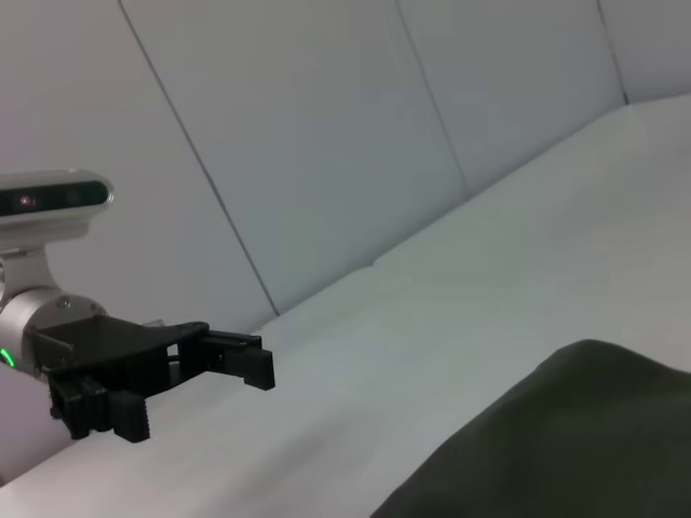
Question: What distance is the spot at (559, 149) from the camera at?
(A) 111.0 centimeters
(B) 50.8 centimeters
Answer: A

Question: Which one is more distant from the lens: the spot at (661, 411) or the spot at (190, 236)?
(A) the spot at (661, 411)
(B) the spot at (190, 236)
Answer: B

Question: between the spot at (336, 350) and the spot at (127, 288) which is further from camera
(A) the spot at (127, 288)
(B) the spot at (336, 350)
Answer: A

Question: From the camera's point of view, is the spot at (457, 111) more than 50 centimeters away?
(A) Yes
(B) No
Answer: A

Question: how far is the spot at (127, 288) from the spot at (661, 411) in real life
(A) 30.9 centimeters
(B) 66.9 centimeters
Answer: B

